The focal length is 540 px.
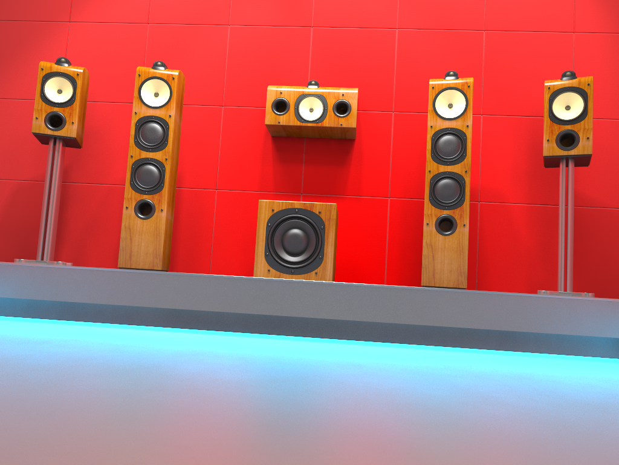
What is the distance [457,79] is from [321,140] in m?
0.87

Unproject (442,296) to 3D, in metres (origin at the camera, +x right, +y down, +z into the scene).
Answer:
(0.54, 0.26, 2.19)

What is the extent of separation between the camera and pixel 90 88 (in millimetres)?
3246

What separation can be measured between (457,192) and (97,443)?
6.72 feet

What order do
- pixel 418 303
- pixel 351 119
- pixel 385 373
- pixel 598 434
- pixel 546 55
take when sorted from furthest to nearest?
pixel 546 55
pixel 351 119
pixel 418 303
pixel 385 373
pixel 598 434

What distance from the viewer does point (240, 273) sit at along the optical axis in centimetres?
306

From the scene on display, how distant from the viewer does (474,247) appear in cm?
297

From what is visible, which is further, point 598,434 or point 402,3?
point 402,3

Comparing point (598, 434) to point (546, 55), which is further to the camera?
point (546, 55)

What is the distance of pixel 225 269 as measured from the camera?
10.1ft

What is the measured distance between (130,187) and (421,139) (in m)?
1.61

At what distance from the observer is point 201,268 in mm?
3081

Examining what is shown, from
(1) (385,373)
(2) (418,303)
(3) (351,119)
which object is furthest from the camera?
(3) (351,119)

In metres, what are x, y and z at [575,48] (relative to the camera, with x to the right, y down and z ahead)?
(1.51, -1.04, 3.04)

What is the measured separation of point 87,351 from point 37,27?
2.58 metres

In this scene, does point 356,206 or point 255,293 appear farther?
point 356,206

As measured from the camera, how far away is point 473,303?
218 cm

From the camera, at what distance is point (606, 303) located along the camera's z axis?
84.1 inches

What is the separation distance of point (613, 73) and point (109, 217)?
9.84 feet

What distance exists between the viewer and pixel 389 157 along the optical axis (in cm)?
306

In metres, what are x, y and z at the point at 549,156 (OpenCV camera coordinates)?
(1.11, -0.35, 2.48)

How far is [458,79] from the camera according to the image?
255 cm

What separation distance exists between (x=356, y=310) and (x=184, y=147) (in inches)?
61.6
